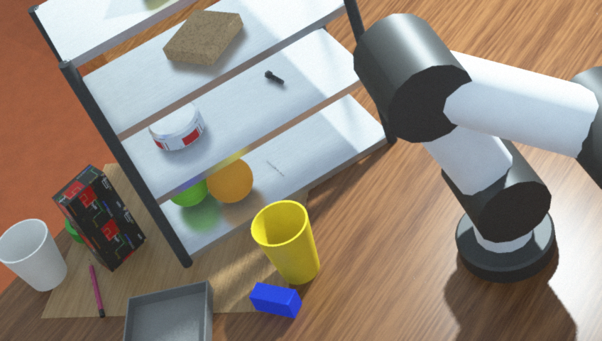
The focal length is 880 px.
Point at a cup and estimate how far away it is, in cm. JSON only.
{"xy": [282, 229], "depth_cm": 132.9}
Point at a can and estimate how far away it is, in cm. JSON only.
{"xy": [178, 128], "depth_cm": 136.4}
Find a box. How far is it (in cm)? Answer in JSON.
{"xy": [203, 37], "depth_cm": 128.9}
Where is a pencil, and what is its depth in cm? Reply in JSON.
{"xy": [96, 290], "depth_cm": 142.7}
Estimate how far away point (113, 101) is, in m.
1.28
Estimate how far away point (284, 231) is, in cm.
133.2
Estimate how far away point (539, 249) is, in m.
1.20
